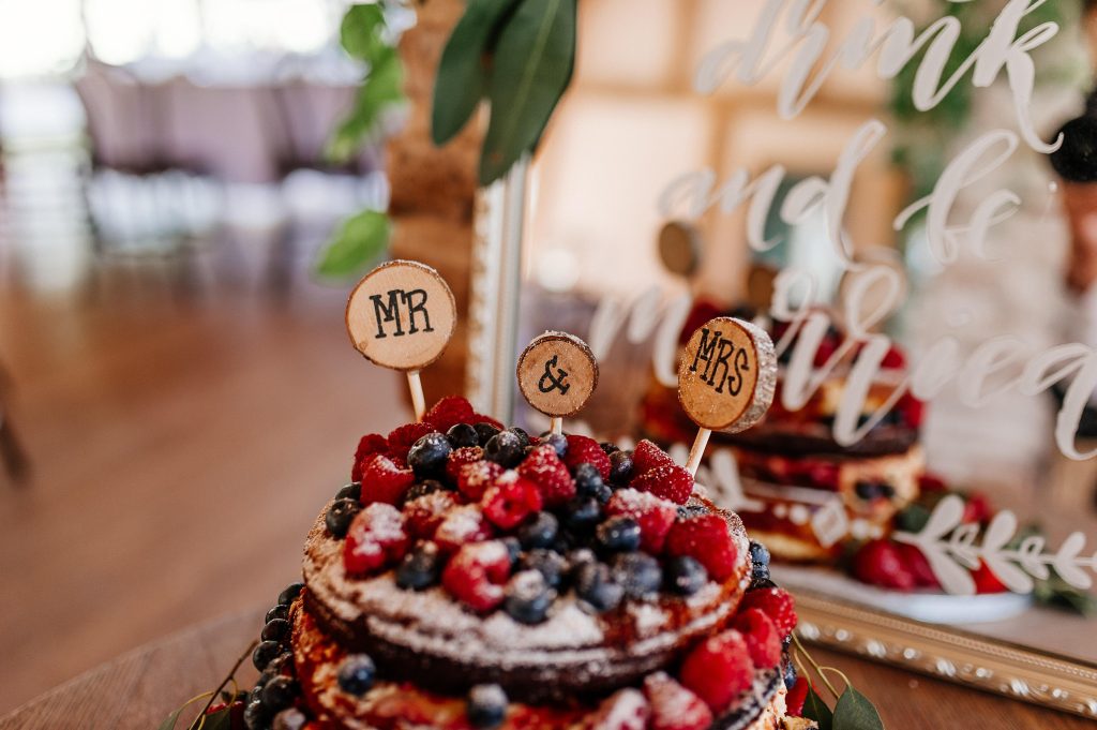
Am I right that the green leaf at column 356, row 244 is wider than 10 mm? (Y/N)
Y.

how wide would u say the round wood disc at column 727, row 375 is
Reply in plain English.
roughly 39 mm

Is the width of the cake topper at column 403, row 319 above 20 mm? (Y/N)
Y.

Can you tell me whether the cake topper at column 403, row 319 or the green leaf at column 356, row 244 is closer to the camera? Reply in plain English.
I'd say the cake topper.

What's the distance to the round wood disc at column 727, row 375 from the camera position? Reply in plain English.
The round wood disc at column 727, row 375 sits about 435 mm away.

